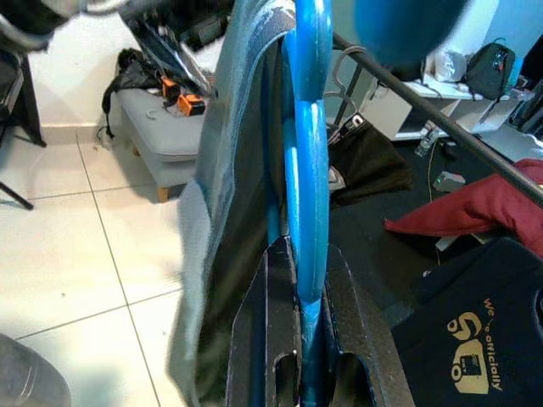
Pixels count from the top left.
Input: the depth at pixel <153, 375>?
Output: Approx. 0.93 metres
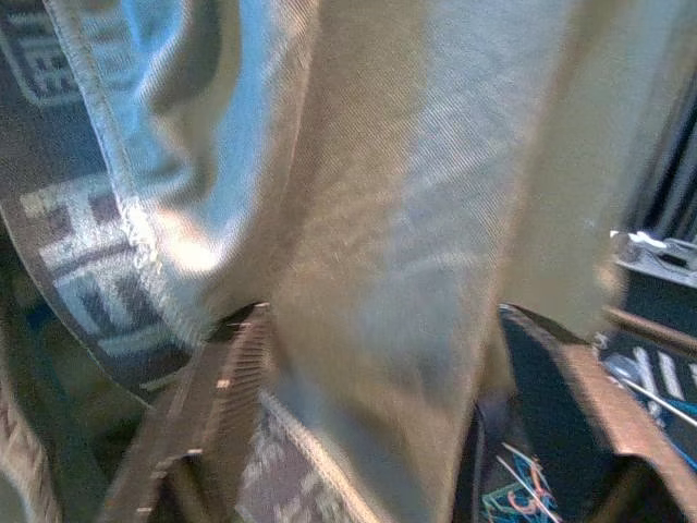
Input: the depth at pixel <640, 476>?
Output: Approx. 0.07 metres
